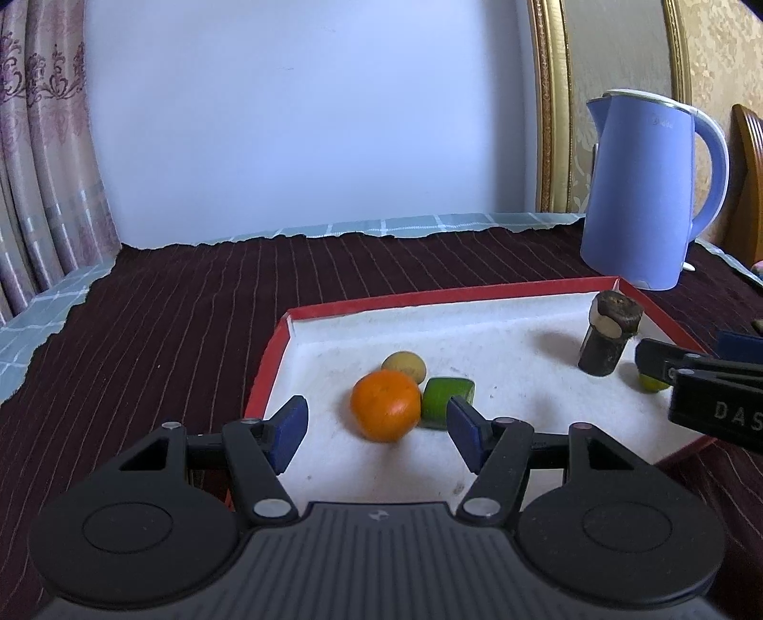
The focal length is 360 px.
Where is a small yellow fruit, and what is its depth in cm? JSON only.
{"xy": [404, 366], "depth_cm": 22.7}
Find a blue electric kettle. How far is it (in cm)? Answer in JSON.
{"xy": [649, 191], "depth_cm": 29.4}
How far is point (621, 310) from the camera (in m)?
0.200
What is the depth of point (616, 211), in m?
0.333
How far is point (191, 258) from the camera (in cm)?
51.2
